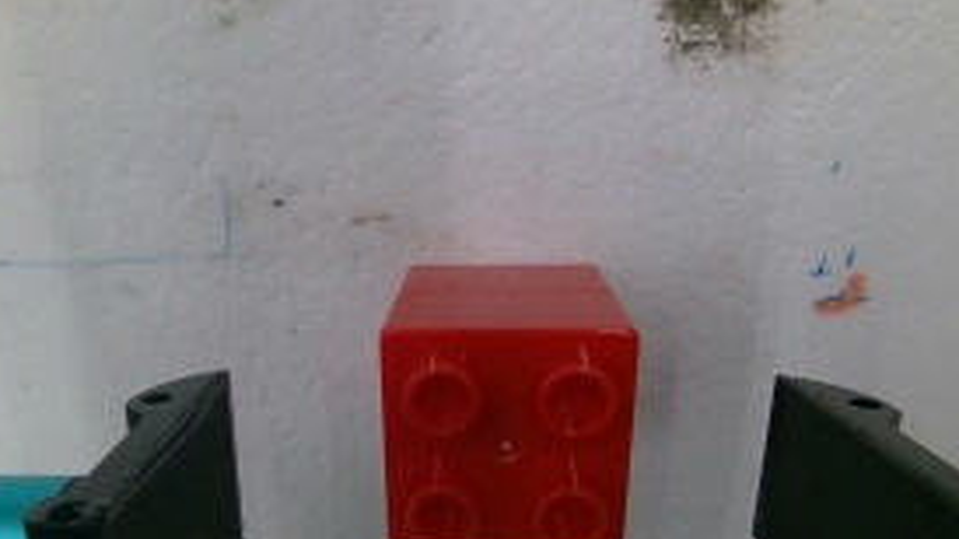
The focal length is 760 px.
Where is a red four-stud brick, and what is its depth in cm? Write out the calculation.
Pixel: (509, 407)
Opposite edges: (383, 409), (635, 409)
Apparent size = 635 - 383 = 252 px
Real size ≈ 3.0 cm
Depth = focal length · real size / apparent size = 760 · 3.0 / 252 = 9.0 cm
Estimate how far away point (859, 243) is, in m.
0.122
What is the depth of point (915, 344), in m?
0.127
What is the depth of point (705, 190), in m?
0.121
